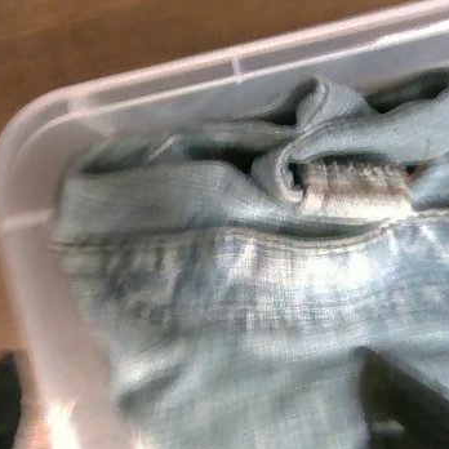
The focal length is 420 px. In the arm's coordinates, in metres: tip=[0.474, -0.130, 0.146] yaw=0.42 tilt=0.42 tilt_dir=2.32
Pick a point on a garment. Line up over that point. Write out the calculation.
Garment: pixel (262, 253)
Going straight down, the gripper lands at: (207, 320)
Error right in the picture ~ 0.016 m
Error up in the picture ~ 0.022 m
Picture right, in the arm's axes = (cos(yaw), sin(yaw)) = (cos(0.42), sin(0.42)) = (0.913, 0.408)
Picture up, in the arm's axes = (-sin(yaw), cos(yaw)) = (-0.408, 0.913)
Move = error right * picture right + error up * picture up = 0.016 * (0.913, 0.408) + 0.022 * (-0.408, 0.913) = (0.006, 0.027) m
New position = tip + move = (0.474, -0.130) + (0.006, 0.027) = (0.480, -0.103) m
Length of the move = sqrt(0.006**2 + 0.027**2) = 0.028 m
Lined up before the move (within 0.02 m)? 0.028 >= 0.02, so no
